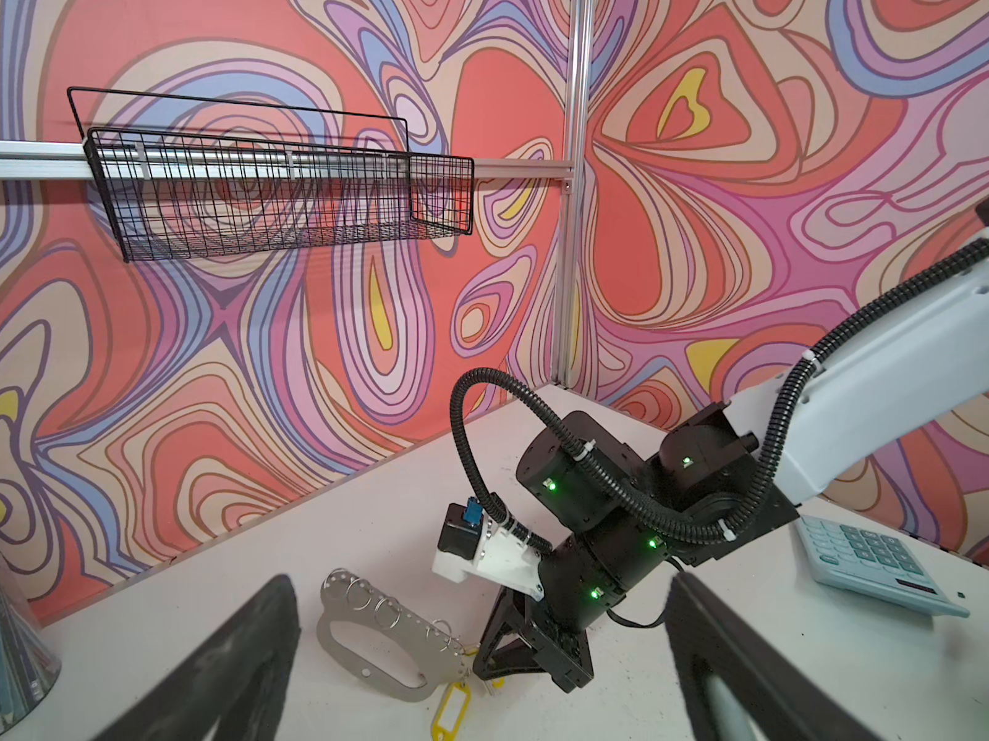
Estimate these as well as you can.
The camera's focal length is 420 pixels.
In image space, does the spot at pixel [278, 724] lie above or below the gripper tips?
In the photo, the spot at pixel [278, 724] is below the gripper tips.
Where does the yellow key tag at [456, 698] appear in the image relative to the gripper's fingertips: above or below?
The yellow key tag at [456, 698] appears below the gripper's fingertips in the image.
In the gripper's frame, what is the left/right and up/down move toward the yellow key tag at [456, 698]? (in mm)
The gripper should go 23 mm to the left and 353 mm down.
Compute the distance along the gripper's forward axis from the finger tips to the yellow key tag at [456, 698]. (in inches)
Close to 6.2 in.
